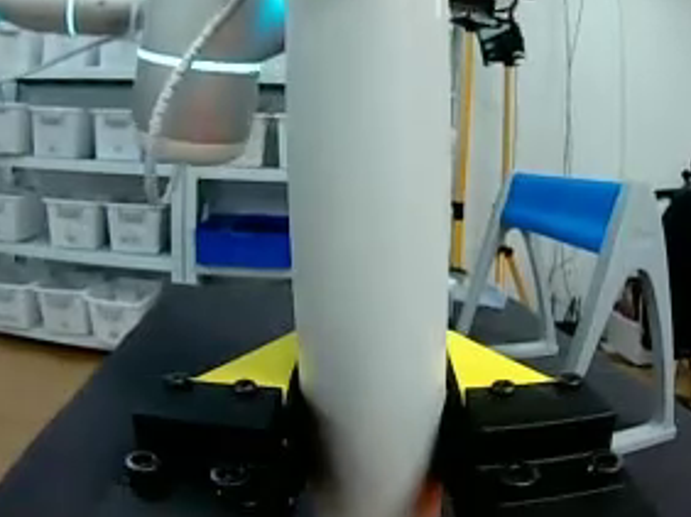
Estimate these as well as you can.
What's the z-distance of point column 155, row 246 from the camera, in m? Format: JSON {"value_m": 2.28}
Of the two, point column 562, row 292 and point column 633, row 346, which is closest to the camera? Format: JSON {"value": "point column 633, row 346"}
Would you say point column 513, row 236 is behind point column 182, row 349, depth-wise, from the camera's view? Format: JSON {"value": true}
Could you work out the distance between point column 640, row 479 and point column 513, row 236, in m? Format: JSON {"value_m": 2.54}
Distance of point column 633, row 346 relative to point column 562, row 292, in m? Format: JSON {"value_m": 0.61}
